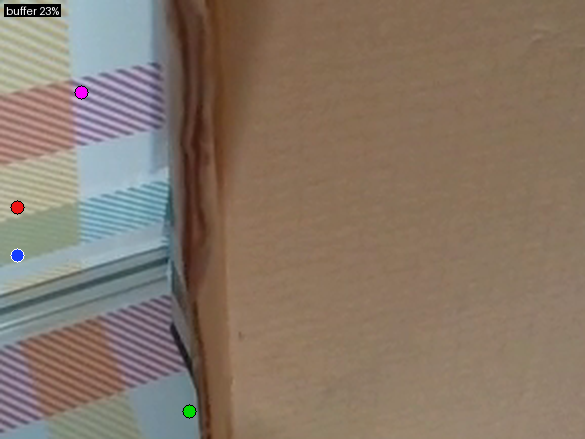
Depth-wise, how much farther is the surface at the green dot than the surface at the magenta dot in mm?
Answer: 250 millimeters
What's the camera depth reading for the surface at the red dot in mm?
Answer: 663 millimeters
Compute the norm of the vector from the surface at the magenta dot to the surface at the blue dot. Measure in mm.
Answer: 244 millimeters
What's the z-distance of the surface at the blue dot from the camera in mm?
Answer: 740 millimeters
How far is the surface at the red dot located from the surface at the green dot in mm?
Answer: 288 millimeters
